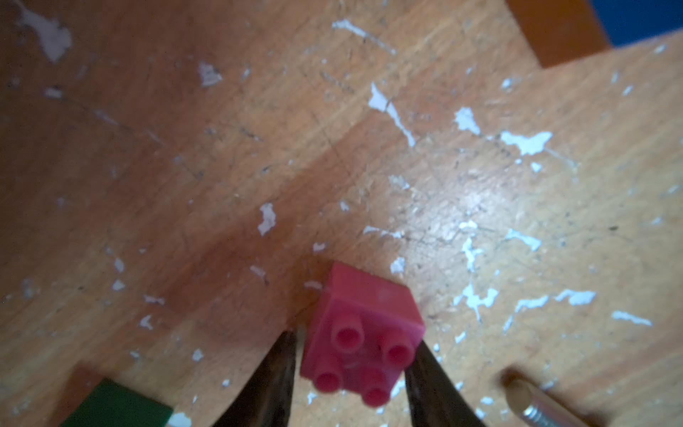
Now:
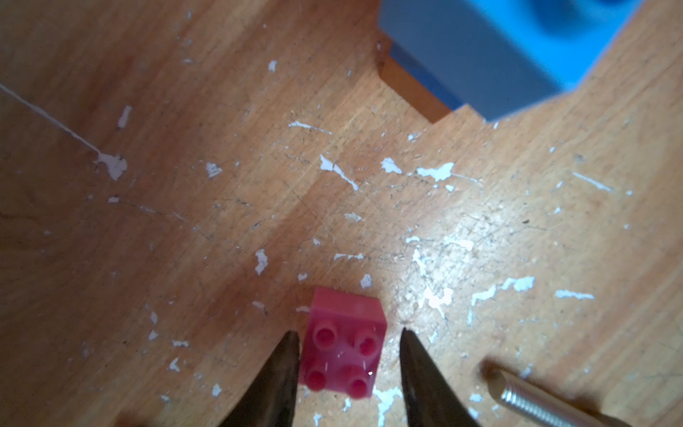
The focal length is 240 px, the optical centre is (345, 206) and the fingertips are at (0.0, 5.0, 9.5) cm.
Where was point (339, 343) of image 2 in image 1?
[363, 345]
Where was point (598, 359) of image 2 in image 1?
[626, 383]
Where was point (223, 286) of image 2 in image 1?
[213, 242]
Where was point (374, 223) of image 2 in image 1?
[425, 196]
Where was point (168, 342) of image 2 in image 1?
[138, 296]
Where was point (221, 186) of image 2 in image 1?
[219, 103]
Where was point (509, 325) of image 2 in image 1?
[548, 338]
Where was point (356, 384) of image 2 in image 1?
[374, 393]
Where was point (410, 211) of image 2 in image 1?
[475, 189]
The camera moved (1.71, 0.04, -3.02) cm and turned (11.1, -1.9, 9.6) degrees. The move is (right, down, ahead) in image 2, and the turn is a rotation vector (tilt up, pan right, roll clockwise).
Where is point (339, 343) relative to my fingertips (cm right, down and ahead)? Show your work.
In image 1: (363, 345)
Lens distortion: small
Corrected for the turn = (363, 345) rotated by (-11.1, 1.9, -9.6) degrees = (405, 410)
Disparity in y = 410 − 343 = 67 px
Pixels from centre = 410 − 206 = 204 px
Depth = (focal length × move down − pixels from centre × move ahead) / disparity = (240 × 0.04 − 204 × (-3.02)) / 67 = (9.6 − (-616.08)) / 67 = 625.68 / 67 = 9.3 cm
Right of the camera ≈ -0.2 cm
Down from the camera ≈ 5.0 cm
From the fingertips = (right, down, depth) − fingertips = (-0.2, 5.0, 9.3) − (0.0, 5.0, 9.5) = (-0.2, 0.0, -0.2) cm
Between the fingers? yes
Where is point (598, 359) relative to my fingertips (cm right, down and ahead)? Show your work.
In image 1: (626, 383)
Lens distortion: small
Corrected for the turn = (626, 383) rotated by (-11.1, 1.9, -9.6) degrees = (733, 413)
Disparity in x = 733 − 598 = 135 px
Pixels from centre = 733 − 345 = 388 px
Depth = (focal length × move right − pixels from centre × move ahead) / disparity = (240 × 1.71 − 388 × (-3.02)) / 135 = (410.4 − (-1171.76)) / 135 = 1582.16 / 135 = 11.7 cm
Right of the camera ≈ 12.4 cm
Down from the camera ≈ 7.0 cm
From the fingertips = (right, down, depth) − fingertips = (12.4, 7.0, 11.7) − (0.0, 5.0, 9.5) = (12.4, 2.0, 2.2) cm
Between the fingers? no
